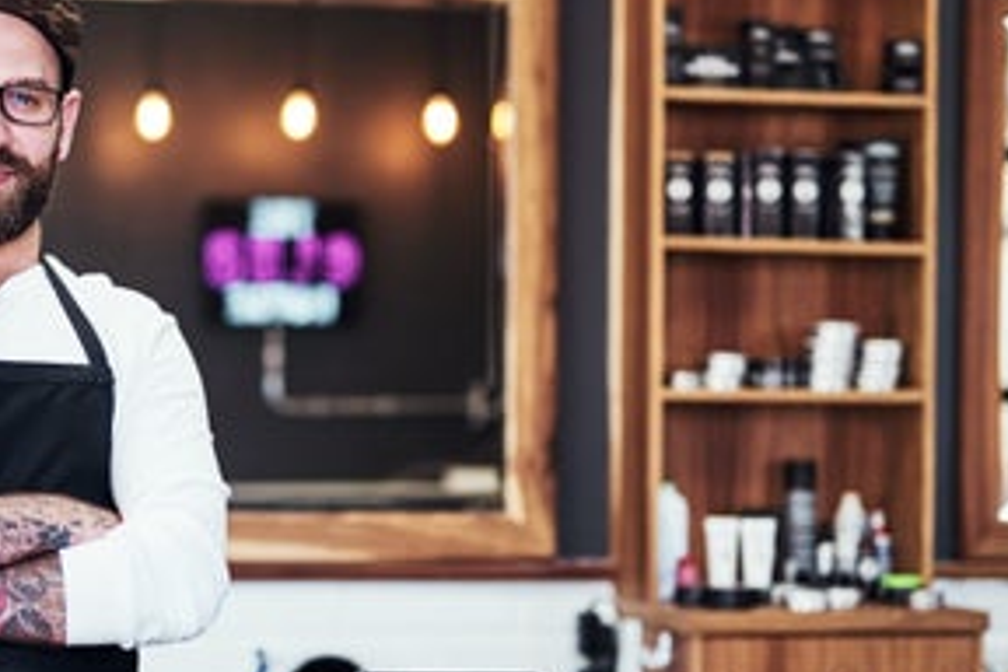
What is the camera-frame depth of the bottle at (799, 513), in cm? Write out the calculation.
Edge pixels: (799, 459), (799, 579)
True size across the view: about 23.8 cm
Size in the image = 579 - 459 = 120 px
Focal length: about 2260 px
Depth = focal length * true size / size in the image = 2260 * 23.8 / 120 = 448.2 cm
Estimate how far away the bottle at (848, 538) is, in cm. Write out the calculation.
Edge pixels: (851, 490), (851, 576)
True size across the view: about 17.1 cm
Size in the image = 576 - 490 = 86 px
Depth = focal length * true size / size in the image = 2260 * 17.1 / 86 = 449.4 cm
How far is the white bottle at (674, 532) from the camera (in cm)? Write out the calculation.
Edge pixels: (670, 480), (670, 599)
True size across the view: about 23.4 cm
Size in the image = 599 - 480 = 119 px
Depth = focal length * true size / size in the image = 2260 * 23.4 / 119 = 444.4 cm
